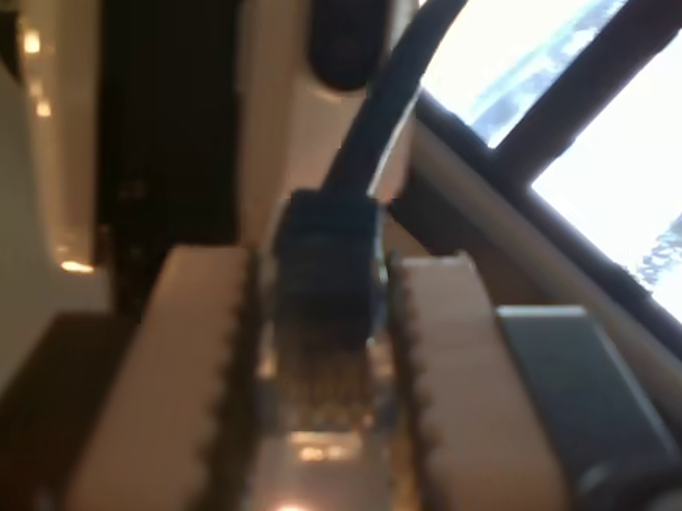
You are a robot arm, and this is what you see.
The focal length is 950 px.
Query: Depth-wise, which is further back, the spot at column 227, row 313 or the spot at column 210, row 485? Reply in plain English.
Result: Of the spot at column 227, row 313 and the spot at column 210, row 485, the camera is farther from the spot at column 227, row 313.
Query: How far into the scene is the spot at column 490, row 446, counting from the camera? Roughly is fine. Reply in plain English.
Result: Relative to the camera, the spot at column 490, row 446 sits at a depth of 81 mm.
Query: What's the distance from my viewpoint to the spot at column 146, row 418? Roughly is fine. Reply in plain English.
Result: Measured from the camera, the spot at column 146, row 418 is 84 mm away.
Query: camera to the spot at column 488, row 410 distance pls
Roughly is fine. Reply in plain English.
Result: Looking through the camera, the spot at column 488, row 410 is about 87 mm away.
Query: Tell me the distance from the viewpoint to the spot at column 163, row 449. Roughly is fine. Reply in plain English.
Result: The camera sees the spot at column 163, row 449 at a depth of 80 mm.
